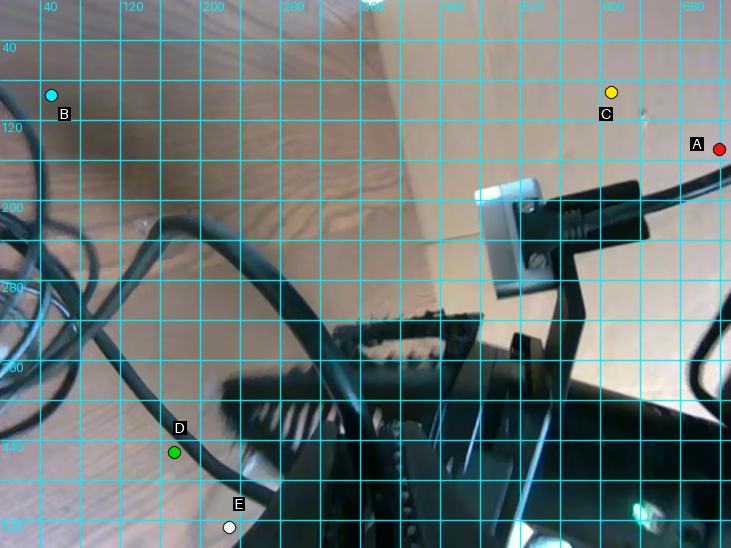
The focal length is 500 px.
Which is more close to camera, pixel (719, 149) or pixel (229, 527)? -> pixel (229, 527)
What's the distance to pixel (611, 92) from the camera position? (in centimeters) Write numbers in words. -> sixty-nine centimetres
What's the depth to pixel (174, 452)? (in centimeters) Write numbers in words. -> thirty-nine centimetres
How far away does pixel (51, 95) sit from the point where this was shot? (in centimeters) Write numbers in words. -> thirty-five centimetres
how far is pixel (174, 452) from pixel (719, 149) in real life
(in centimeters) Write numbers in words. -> seventy-four centimetres
